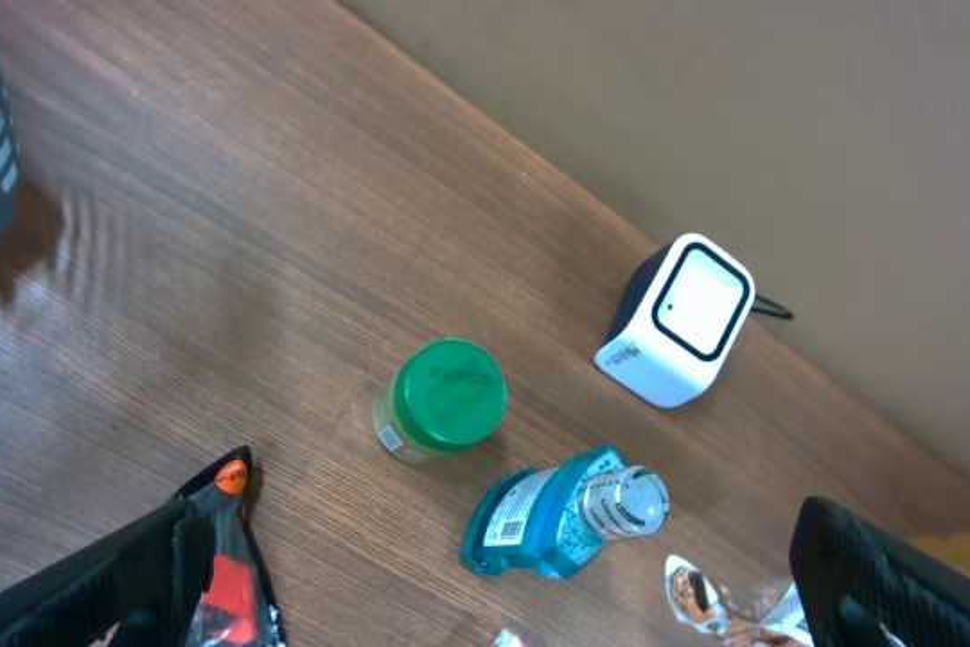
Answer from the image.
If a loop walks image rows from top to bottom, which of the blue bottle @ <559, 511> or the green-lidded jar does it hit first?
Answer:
the green-lidded jar
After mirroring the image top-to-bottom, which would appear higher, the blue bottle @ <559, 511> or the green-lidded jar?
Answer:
the blue bottle
